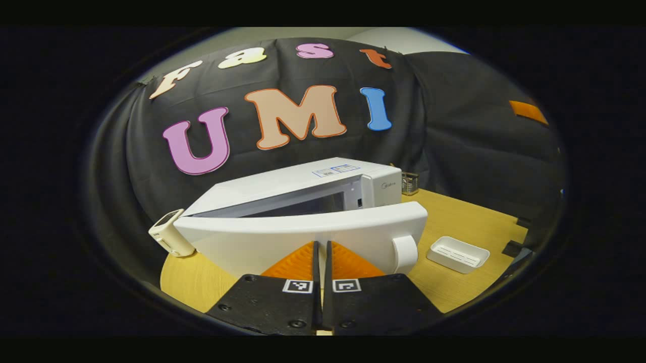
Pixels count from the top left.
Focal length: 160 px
What's the range from the camera to the handle at column 404, row 252? Give it in inches. A rough figure will do. Number only. 5
distance from camera to the spot at column 362, row 199? Give it in inches. A rough figure will do. Number only. 12
Depth reading at the spot at column 223, row 102? Give it in inches. A rough figure will do. Number only. 16
How far back from the lens is the spot at column 234, row 247? Give it in inches. A rough figure will do. Number only. 6
